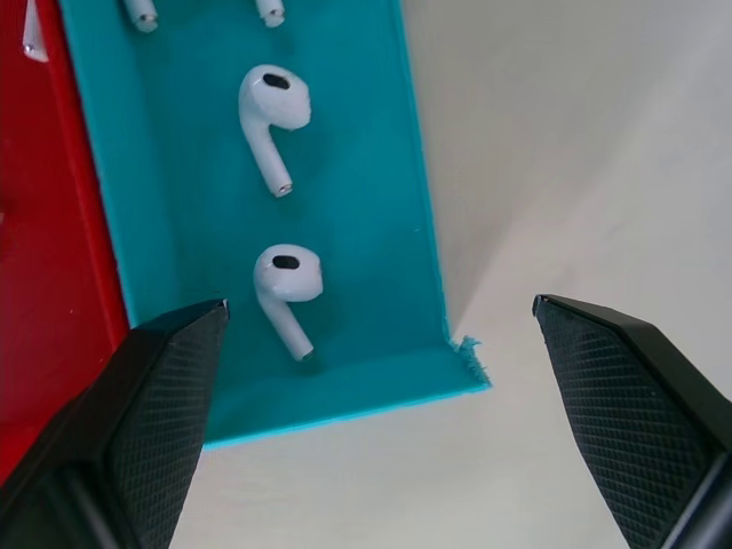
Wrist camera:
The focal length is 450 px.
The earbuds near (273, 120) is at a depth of 12.3 cm.
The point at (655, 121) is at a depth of 15.2 cm.
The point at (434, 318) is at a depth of 14.1 cm.
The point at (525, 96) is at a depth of 14.7 cm.
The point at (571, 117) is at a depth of 14.9 cm.
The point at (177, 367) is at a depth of 7.3 cm.
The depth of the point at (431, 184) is 14.3 cm.
